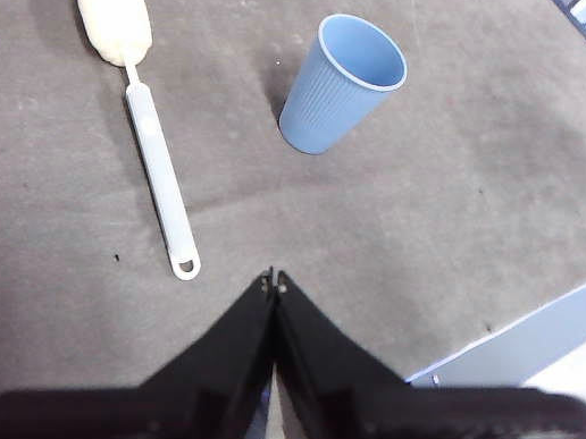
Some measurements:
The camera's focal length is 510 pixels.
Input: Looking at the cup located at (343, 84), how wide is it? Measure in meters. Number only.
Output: 0.068
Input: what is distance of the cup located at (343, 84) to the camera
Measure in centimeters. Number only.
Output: 39.6
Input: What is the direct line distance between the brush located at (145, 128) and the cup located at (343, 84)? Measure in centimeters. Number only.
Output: 15.5
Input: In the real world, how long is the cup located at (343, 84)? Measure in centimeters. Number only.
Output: 12.3
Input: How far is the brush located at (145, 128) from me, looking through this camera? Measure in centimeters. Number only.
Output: 39.5
